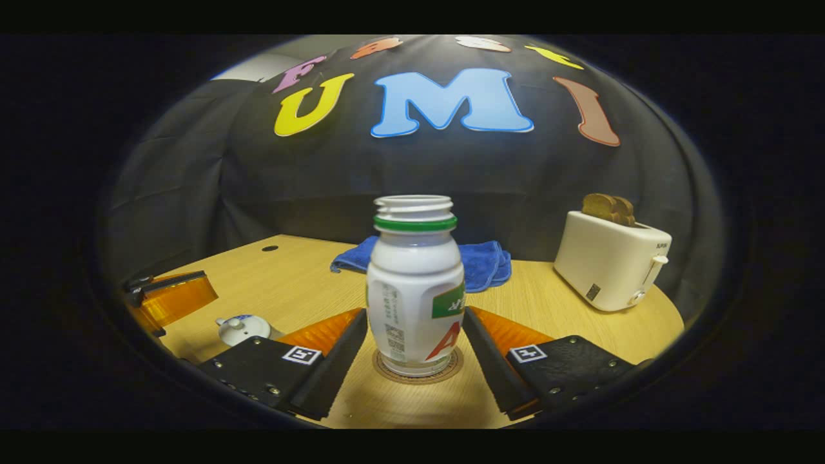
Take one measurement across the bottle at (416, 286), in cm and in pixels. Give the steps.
Actual span ~ 5.3 cm
Endpoints: (367, 286), (464, 286)
Span in the image = 464 - 367 = 97 px
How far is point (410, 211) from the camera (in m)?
0.095
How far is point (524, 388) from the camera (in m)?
0.052
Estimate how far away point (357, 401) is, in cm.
12.6
